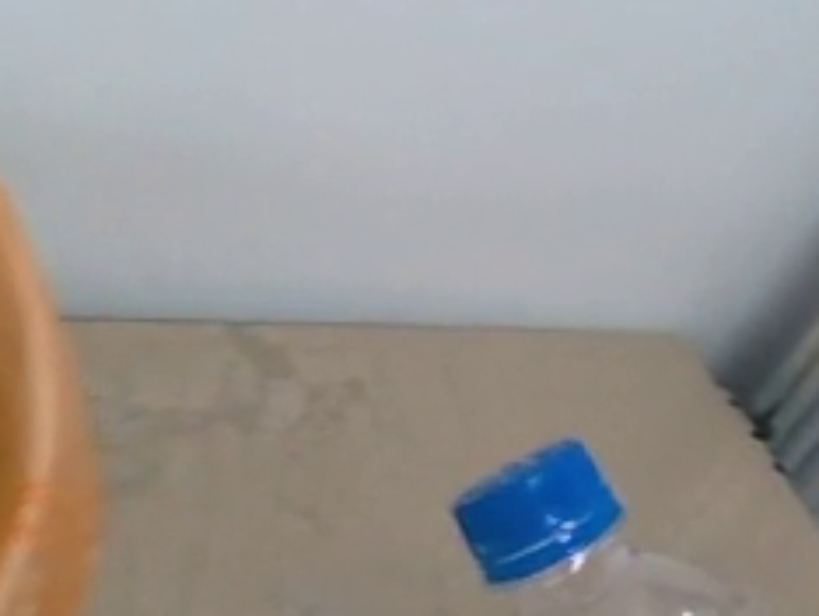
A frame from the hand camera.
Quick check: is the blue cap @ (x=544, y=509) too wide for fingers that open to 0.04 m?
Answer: No.
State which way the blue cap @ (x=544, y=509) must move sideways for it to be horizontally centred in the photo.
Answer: Left.
